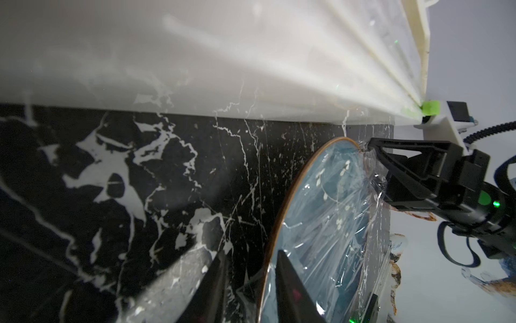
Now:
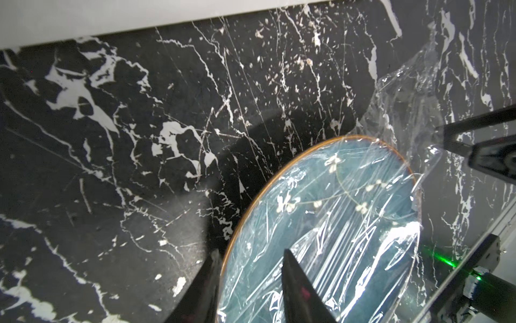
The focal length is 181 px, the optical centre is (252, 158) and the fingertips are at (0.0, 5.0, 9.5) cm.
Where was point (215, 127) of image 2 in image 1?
[239, 215]
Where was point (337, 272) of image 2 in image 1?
out of view
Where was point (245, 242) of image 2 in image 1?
out of view
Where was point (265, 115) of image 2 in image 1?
[276, 204]
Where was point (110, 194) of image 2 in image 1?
[104, 310]
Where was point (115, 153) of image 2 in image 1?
[132, 248]
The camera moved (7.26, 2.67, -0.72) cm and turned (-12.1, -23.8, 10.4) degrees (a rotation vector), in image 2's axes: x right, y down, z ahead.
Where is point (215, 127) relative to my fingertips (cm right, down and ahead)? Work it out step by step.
Same point in image 1: (239, 215)
Lens distortion: small
Without the rotation = (239, 215) rotated by (12.1, 23.8, -10.4) degrees = (323, 172)
Disparity in x = 323 - 215 = 108 px
Pixels from centre = 323 - 252 = 71 px
Depth = (focal length * move right - pixels from centre * move ahead) / disparity = (181 * 7.26 - 71 * (-0.72)) / 108 = (1314.06 - (-51.12)) / 108 = 1365.18 / 108 = 12.6 cm
Right of the camera ~ -2.6 cm
Down from the camera ~ -2.0 cm
Offset = (right, down, depth) - fingertips = (-2.6, -2.0, 12.6) - (0.0, 5.0, 9.5) = (-2.6, -7.0, 3.1) cm
Between the fingers? no
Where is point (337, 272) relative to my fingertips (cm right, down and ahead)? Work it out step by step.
Same point in image 1: out of view, so can't triangulate
Depth ~ 17.6 cm
Right of the camera ~ 8.3 cm
Down from the camera ~ 10.4 cm
Offset = (right, down, depth) - fingertips = (8.3, 10.4, 17.6) - (0.0, 5.0, 9.5) = (8.3, 5.4, 8.1) cm
Between the fingers? no
